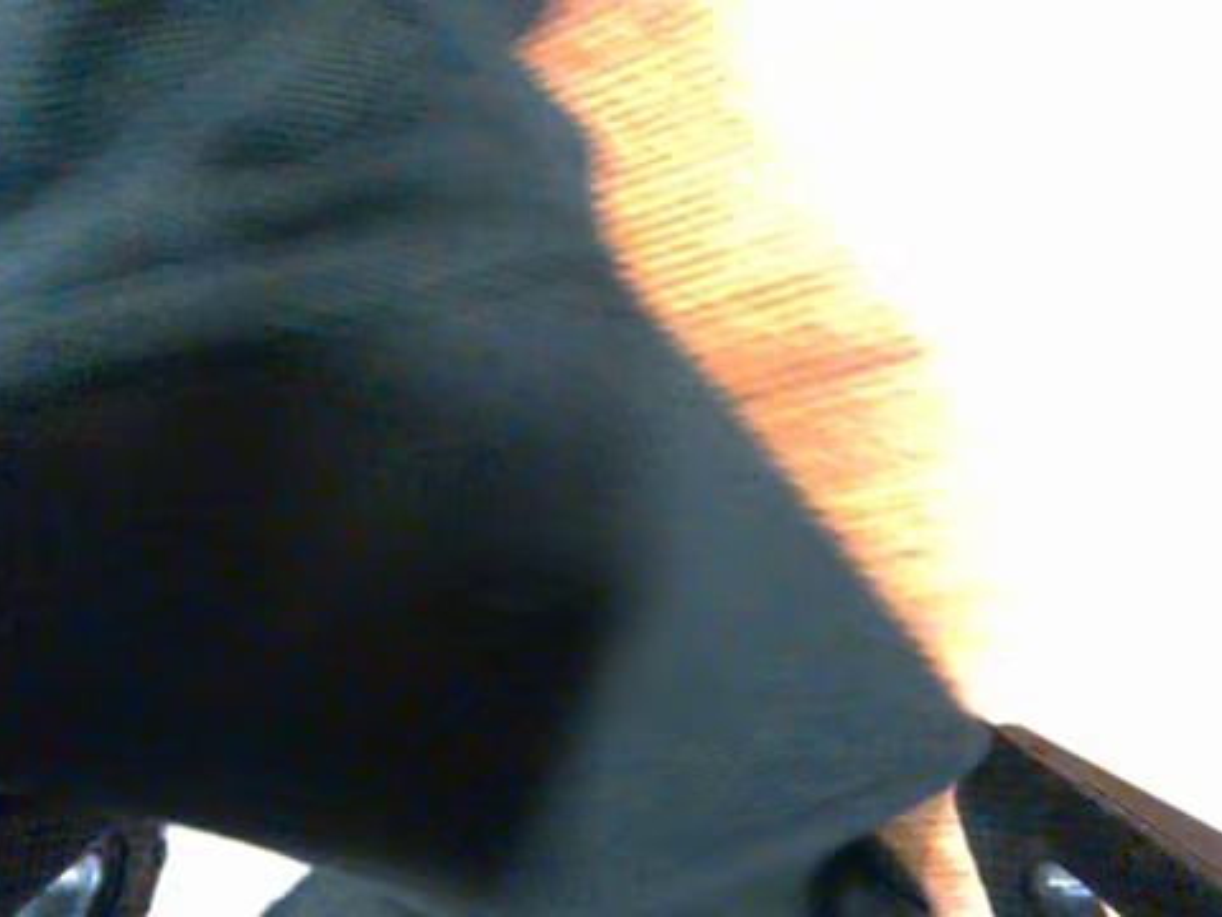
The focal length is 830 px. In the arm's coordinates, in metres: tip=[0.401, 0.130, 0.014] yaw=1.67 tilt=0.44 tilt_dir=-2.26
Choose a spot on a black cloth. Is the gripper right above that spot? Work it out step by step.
Black cloth: pixel (304, 551)
Spot straight below the gripper: (625, 695)
Gap right in the image ≈ -0.050 m
Gap up in the image ≈ 0.016 m
Image right, in the arm's axes = (cos(yaw), sin(yaw)) = (cos(1.67), sin(1.67)) = (-0.099, 0.995)
Image up, in the arm's axes = (-sin(yaw), cos(yaw)) = (-0.995, -0.099)
Move = gap right × image right + gap up × image up = -0.050 × (-0.099, 0.995) + 0.016 × (-0.995, -0.099) = (-0.011, -0.051) m
Target = tip + move = (0.401, 0.130) + (-0.011, -0.051) = (0.390, 0.079) m
Distance to move = √((-0.011)² + (-0.051)²) = 0.052 m
Lined up (within 0.02 m)? 0.052 ≥ 0.02, so no
